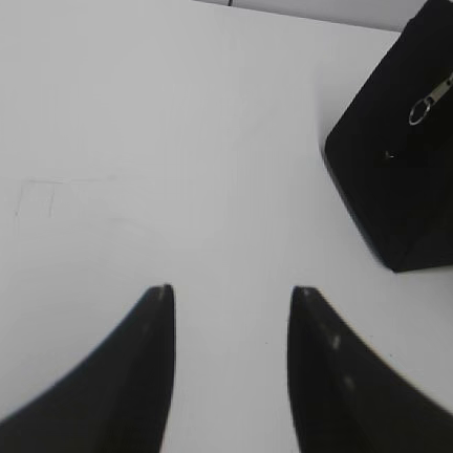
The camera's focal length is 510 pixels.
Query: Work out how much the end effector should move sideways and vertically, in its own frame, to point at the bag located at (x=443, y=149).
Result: Right by 15.1 cm, then down by 3.1 cm
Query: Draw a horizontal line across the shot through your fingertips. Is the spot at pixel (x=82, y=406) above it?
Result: No
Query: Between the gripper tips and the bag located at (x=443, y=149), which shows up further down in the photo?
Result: The gripper tips
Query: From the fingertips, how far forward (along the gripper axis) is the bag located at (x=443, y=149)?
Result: 25.4 cm
